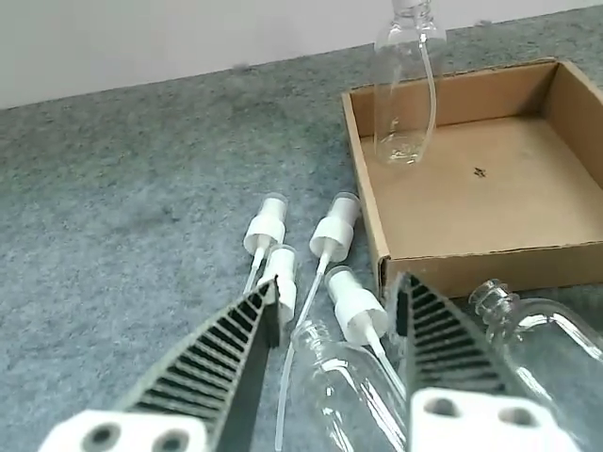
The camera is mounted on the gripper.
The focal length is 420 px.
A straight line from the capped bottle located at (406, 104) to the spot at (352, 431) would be 19.5 cm long.
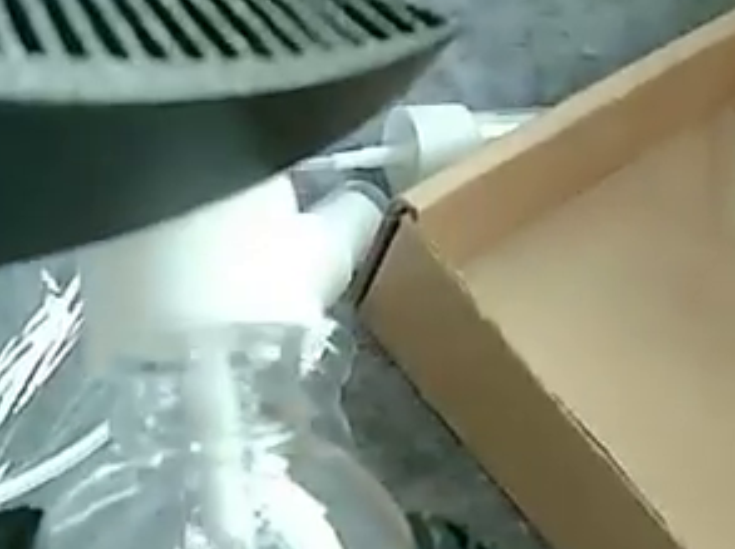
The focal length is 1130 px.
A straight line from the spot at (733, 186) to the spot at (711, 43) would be 4.7 cm long.
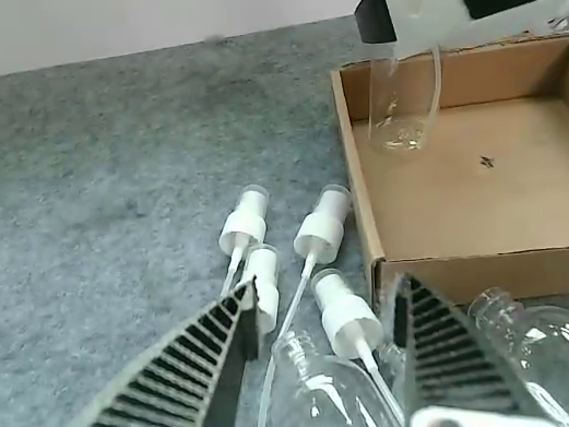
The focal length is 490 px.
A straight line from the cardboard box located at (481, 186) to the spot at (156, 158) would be 20.5 cm long.
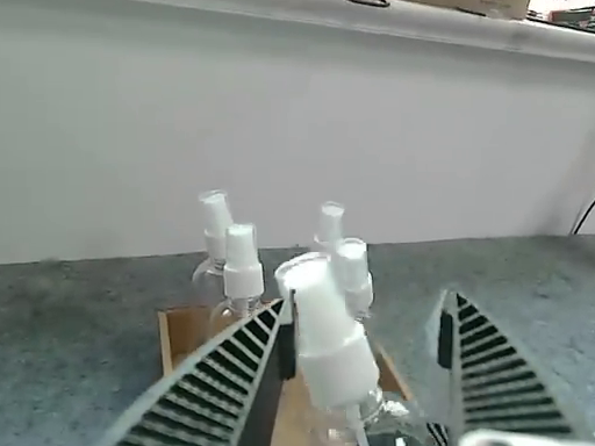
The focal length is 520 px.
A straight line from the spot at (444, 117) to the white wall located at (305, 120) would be 15.7 cm long.
